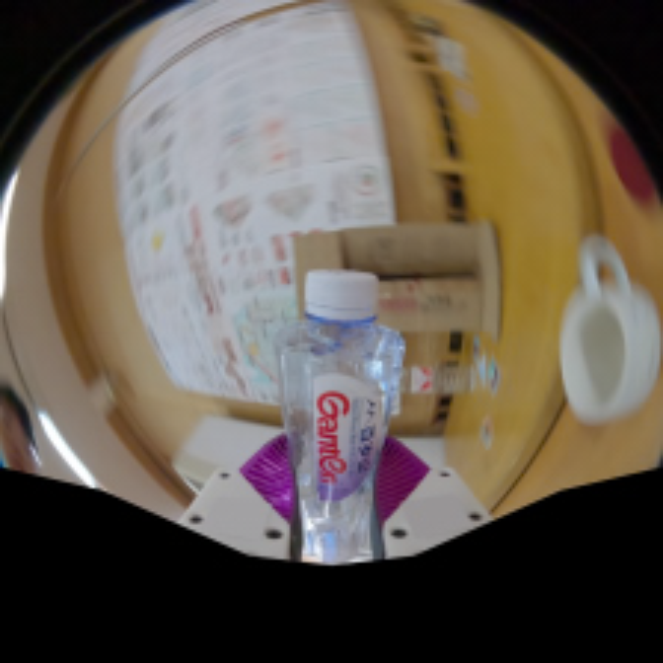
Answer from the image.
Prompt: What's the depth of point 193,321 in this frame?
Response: 95.6 cm

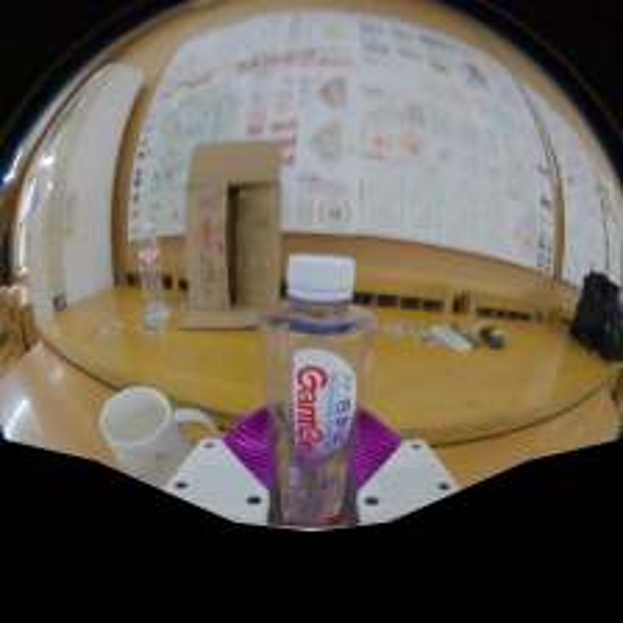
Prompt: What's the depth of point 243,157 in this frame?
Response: 43.9 cm

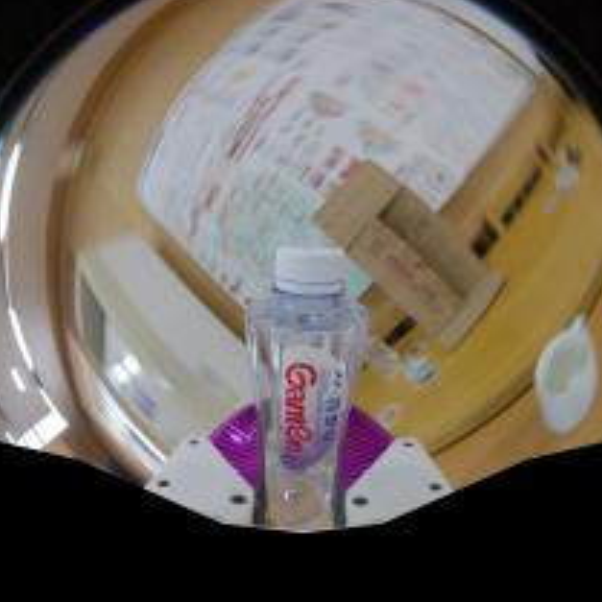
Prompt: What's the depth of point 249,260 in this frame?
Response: 88.9 cm

